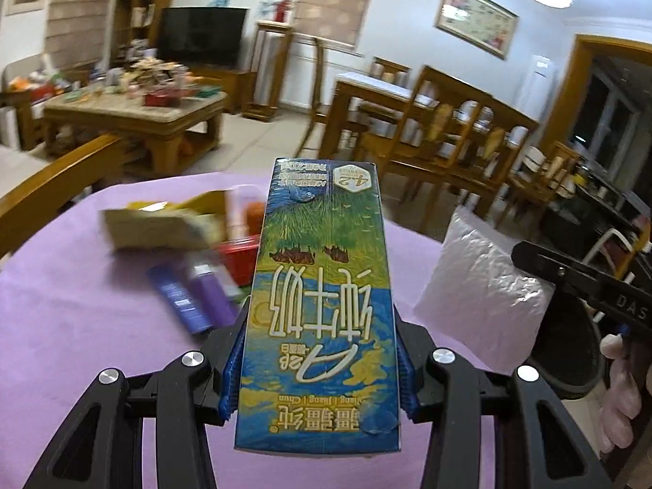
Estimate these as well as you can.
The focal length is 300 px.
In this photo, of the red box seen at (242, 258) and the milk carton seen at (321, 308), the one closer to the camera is the milk carton.
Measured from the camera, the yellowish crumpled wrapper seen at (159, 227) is 10 in away.
